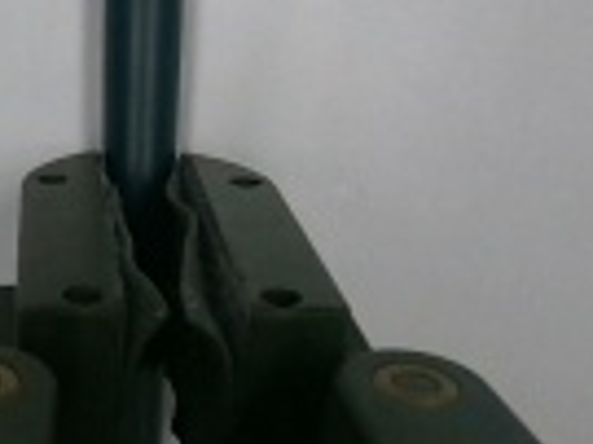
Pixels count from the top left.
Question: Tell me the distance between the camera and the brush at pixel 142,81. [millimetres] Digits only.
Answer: 97

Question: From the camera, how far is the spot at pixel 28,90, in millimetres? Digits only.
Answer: 104

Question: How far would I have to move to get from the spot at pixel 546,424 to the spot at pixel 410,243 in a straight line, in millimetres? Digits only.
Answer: 29

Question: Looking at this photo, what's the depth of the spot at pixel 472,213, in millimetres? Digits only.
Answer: 120

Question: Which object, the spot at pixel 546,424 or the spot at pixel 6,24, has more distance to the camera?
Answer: spot at pixel 546,424

